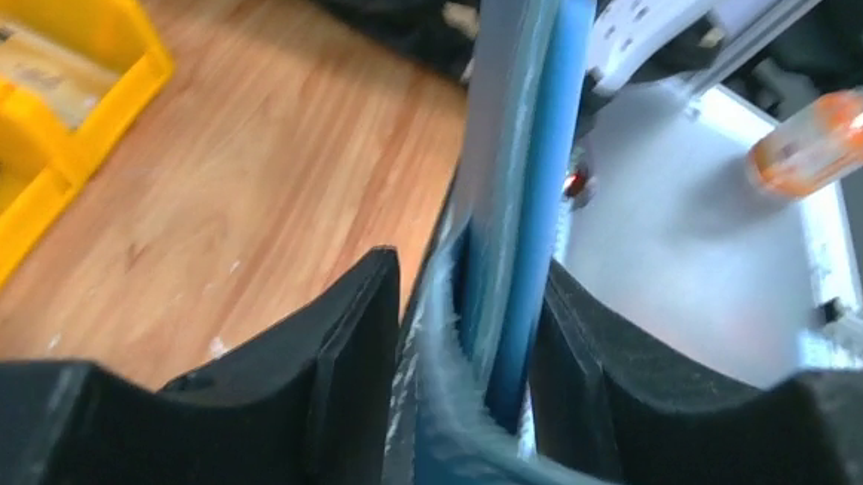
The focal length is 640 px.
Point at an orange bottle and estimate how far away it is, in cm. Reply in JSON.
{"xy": [837, 134], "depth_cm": 79.2}
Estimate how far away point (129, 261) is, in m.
0.45
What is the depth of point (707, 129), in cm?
90.5
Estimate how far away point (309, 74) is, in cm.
61.4
